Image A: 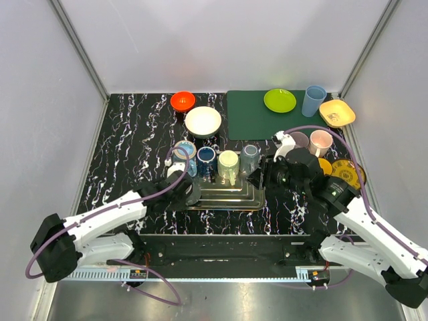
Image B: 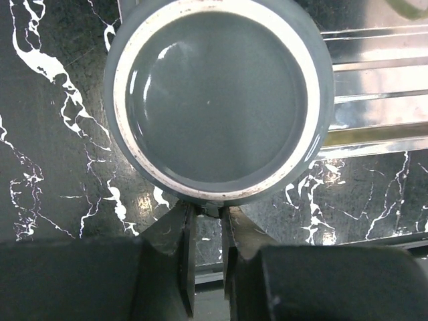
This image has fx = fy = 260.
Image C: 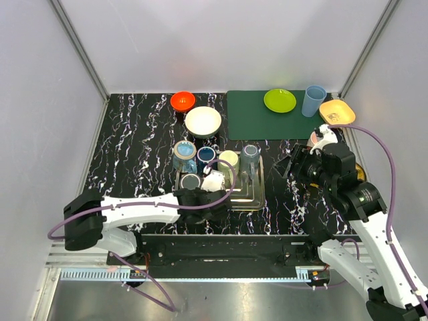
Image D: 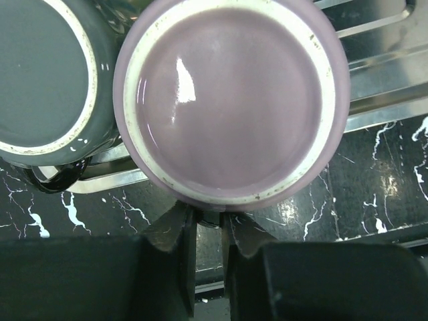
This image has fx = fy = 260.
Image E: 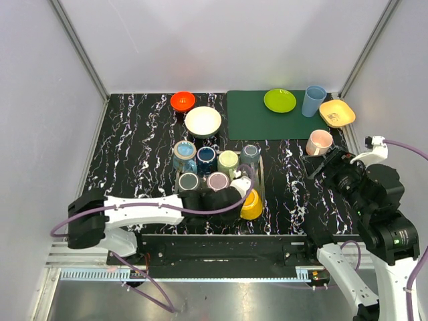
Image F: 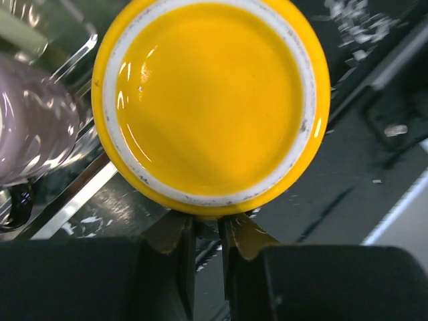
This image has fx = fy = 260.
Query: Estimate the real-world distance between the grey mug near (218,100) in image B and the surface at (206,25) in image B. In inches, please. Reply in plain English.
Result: The grey mug near (218,100) in image B and the surface at (206,25) in image B are 0.9 inches apart.
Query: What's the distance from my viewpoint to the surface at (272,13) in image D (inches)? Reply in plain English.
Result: The z-distance from the camera to the surface at (272,13) in image D is 3.0 inches.
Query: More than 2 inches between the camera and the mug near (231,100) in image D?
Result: yes
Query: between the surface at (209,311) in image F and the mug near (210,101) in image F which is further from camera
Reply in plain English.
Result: Given the surface at (209,311) in image F and the mug near (210,101) in image F, the farther one from the lens is the surface at (209,311) in image F.
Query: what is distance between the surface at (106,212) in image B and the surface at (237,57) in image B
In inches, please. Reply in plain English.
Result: The Euclidean distance from the surface at (106,212) in image B to the surface at (237,57) in image B measures 6.6 inches.
